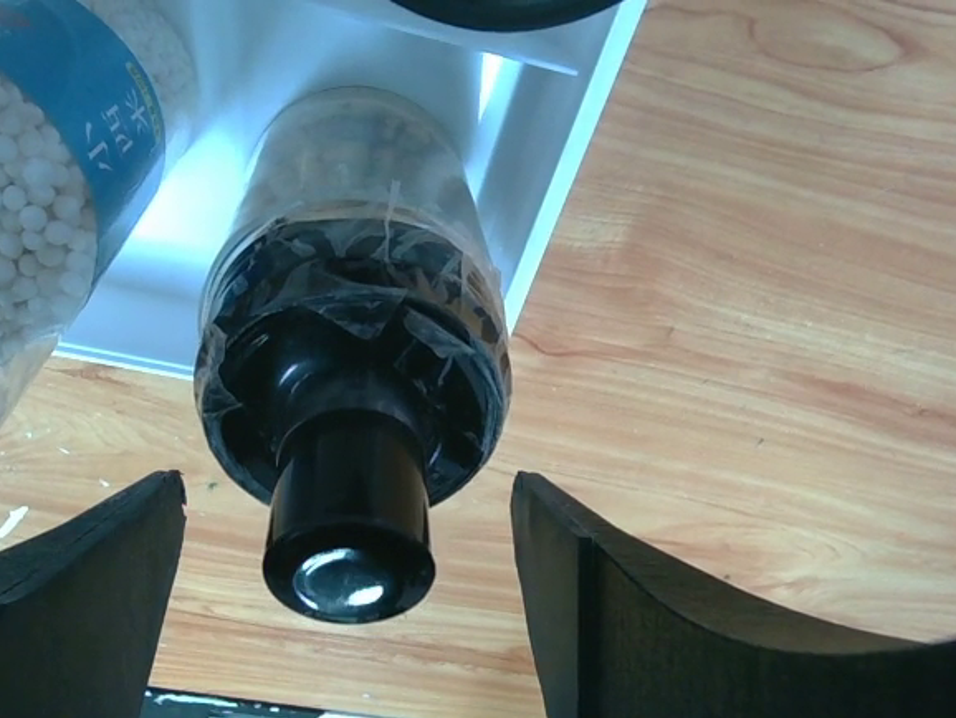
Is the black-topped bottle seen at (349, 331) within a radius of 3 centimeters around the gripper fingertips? No.
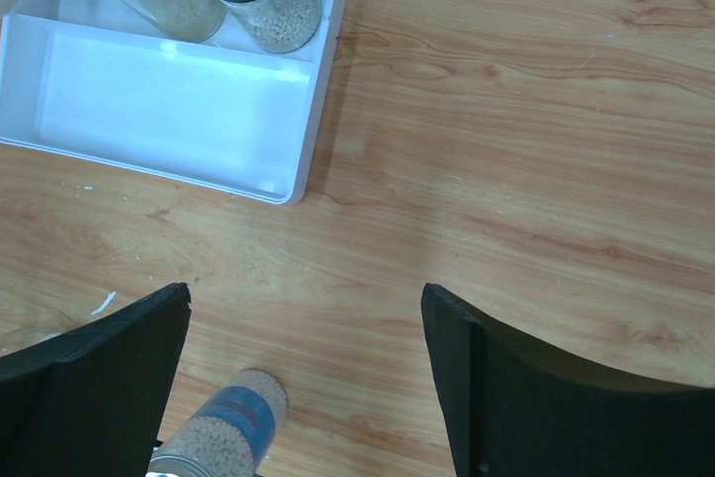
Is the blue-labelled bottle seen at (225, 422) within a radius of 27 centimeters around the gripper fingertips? Yes.
